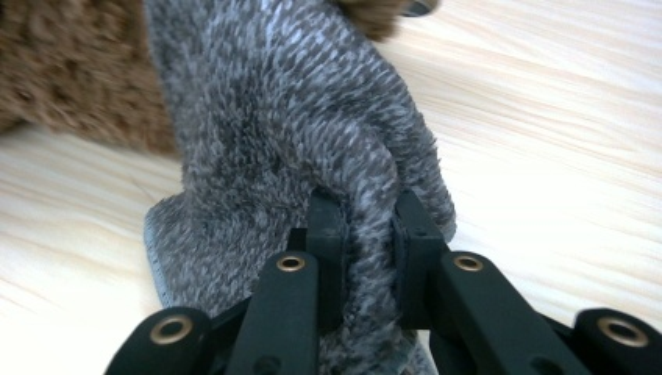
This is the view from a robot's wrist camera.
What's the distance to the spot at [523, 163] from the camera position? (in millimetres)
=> 197mm
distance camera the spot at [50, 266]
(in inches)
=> 6.6in
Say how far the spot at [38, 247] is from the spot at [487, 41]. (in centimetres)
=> 30.5cm
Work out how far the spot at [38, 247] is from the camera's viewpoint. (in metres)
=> 0.172m
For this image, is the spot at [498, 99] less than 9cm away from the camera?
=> no
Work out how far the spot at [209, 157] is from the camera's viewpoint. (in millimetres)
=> 104mm
